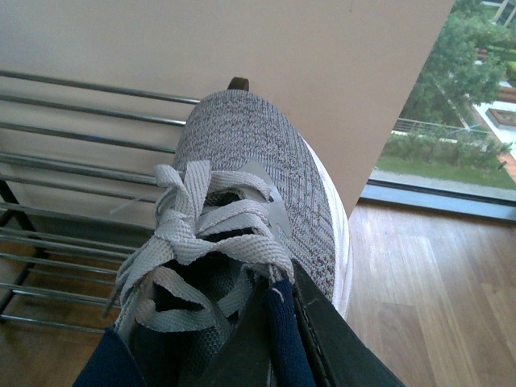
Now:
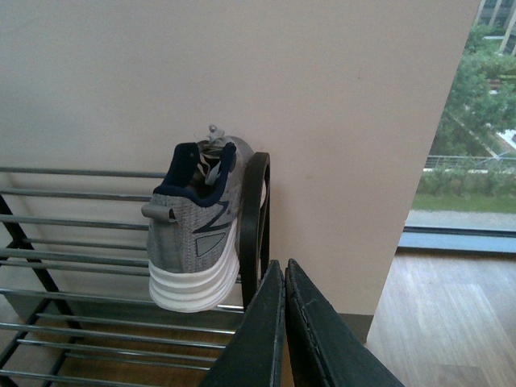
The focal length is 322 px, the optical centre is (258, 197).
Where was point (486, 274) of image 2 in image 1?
[436, 231]
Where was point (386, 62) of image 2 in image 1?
[380, 23]
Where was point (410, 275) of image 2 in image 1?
[369, 224]
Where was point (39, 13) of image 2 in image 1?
out of view
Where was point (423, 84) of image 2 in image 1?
[411, 50]
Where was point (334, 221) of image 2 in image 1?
hidden
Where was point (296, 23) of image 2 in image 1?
out of view
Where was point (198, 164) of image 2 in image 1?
moved
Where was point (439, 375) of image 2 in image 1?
[378, 310]
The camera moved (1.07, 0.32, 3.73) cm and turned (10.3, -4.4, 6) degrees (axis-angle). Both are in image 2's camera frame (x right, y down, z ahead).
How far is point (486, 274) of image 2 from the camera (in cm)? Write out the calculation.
In image 1: (436, 231)
Lens distortion: small
Corrected for the turn = (436, 231) rotated by (-10.3, 4.4, -6) degrees = (482, 272)
Disparity in x = 482 - 486 = -4 px, too small to triangulate
Depth by eye ~ 100.8 cm
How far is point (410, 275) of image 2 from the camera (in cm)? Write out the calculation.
In image 1: (369, 224)
Lens distortion: small
Corrected for the turn = (369, 224) rotated by (-10.3, 4.4, -6) degrees = (407, 272)
Disparity in x = 407 - 410 = -3 px, too small to triangulate
Depth by eye ~ 101.1 cm
